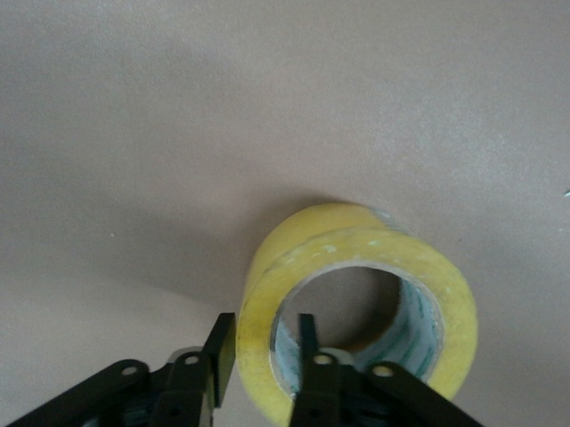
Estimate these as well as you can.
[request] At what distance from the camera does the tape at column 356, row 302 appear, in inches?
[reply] 7.8
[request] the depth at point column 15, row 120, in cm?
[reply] 16.6
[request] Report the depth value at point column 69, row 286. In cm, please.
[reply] 19.1
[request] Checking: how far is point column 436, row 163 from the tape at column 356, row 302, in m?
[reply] 0.087
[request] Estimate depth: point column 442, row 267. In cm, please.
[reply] 14.0
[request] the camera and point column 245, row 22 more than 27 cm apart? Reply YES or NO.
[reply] NO
